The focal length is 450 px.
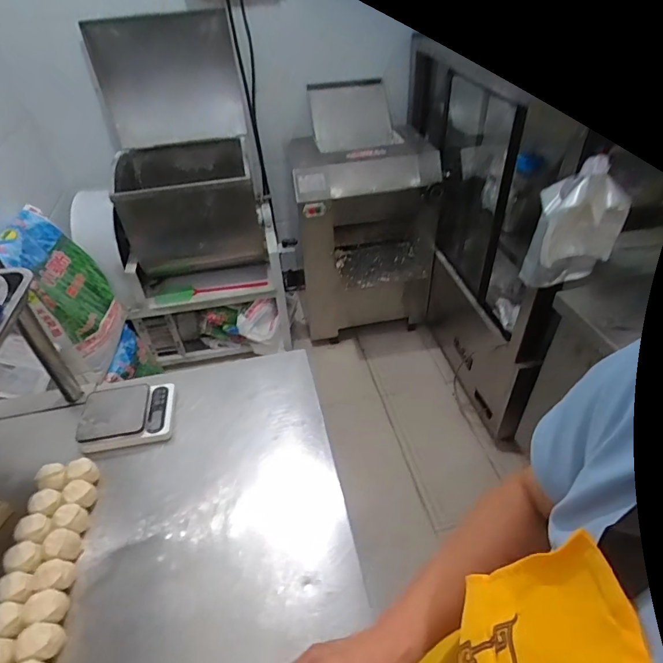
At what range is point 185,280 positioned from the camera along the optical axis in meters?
1.867

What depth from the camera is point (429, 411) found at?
1824 mm

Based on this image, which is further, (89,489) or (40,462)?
(40,462)

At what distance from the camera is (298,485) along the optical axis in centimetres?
75.5

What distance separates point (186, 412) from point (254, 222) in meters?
1.012

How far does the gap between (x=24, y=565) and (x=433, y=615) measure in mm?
599

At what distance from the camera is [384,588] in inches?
60.03

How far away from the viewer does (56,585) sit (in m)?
0.628

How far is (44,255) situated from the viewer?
1328 mm

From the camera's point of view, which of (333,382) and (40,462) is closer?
(40,462)

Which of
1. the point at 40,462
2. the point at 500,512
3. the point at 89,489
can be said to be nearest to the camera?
the point at 500,512

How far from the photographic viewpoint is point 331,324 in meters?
2.152

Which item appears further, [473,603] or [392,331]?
[392,331]

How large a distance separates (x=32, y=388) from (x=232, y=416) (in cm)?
65.5

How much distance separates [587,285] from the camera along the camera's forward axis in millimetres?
1089

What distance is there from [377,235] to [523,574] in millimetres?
1601

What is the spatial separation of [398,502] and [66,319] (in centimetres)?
130.0

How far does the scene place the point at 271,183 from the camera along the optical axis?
6.292 ft

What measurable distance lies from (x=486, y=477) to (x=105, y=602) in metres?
1.443

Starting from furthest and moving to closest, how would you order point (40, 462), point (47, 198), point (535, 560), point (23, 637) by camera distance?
1. point (47, 198)
2. point (40, 462)
3. point (23, 637)
4. point (535, 560)

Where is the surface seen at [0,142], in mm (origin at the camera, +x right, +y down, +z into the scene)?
(-1208, -690, 1631)

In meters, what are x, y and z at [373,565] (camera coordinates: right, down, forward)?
(0.149, 0.822, 1.568)

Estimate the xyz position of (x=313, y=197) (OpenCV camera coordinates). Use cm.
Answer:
(-6.4, -48.9, 162.9)
